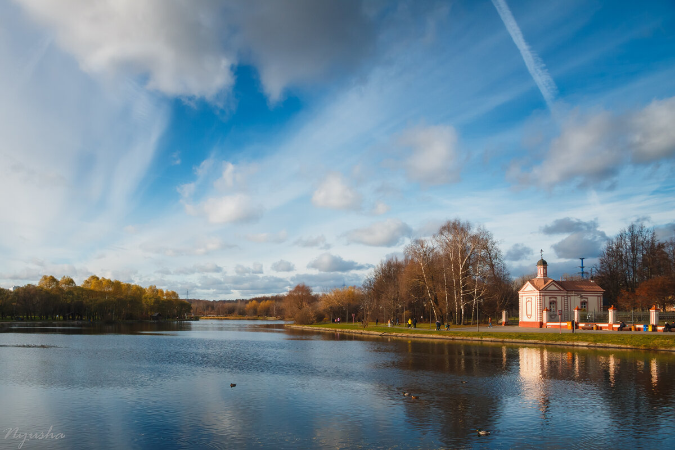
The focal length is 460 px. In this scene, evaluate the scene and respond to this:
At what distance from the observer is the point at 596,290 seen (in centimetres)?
6406

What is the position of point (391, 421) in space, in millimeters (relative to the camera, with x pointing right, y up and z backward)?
(1697, -6148, -14234)

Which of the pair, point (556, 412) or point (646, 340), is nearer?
point (556, 412)

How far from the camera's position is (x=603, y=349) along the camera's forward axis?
124 feet

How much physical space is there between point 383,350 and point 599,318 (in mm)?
30931

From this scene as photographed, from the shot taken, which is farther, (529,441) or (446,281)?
(446,281)

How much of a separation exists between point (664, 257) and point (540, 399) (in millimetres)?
70010

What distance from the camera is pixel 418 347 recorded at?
40.3 m

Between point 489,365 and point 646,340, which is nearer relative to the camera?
point 489,365

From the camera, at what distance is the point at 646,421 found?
46.5 feet

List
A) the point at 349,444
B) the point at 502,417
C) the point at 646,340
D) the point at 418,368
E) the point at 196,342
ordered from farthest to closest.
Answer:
the point at 196,342 → the point at 646,340 → the point at 418,368 → the point at 502,417 → the point at 349,444

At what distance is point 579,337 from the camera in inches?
1640

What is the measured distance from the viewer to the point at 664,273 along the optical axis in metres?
71.8

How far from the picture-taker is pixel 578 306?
61.1m

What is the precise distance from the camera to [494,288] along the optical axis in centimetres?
7162

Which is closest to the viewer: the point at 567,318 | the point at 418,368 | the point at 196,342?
the point at 418,368

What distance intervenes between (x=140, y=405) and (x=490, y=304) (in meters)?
64.0

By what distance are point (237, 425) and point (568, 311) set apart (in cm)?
5901

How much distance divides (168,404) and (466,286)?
53.5m

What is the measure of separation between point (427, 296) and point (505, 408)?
57396 mm

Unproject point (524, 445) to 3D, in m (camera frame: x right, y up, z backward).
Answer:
(4.91, -5.79, -11.96)

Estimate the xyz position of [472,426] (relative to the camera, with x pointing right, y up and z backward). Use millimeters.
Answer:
(4067, -6071, -13742)

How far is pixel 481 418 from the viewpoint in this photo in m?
14.7
